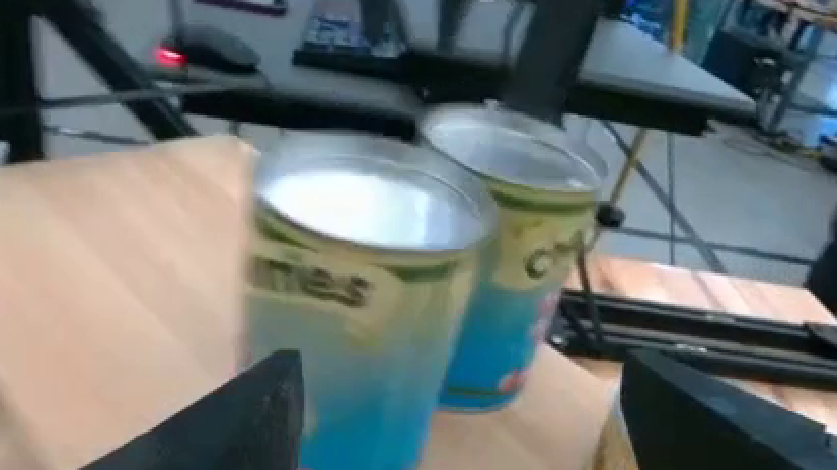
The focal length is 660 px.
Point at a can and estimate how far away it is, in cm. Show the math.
Pixel: (371, 213)
Endpoints: (246, 315), (456, 332)
Span in pixels = √((456 - 246)² + (332 - 315)²) = 211 px
True span ≈ 5.6 cm
Distance = focal length × true span / span in pixels = 660 × 5.6 / 211 = 17.5 cm
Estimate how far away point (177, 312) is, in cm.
27.0
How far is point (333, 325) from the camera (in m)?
0.163
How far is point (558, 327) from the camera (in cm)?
54.2
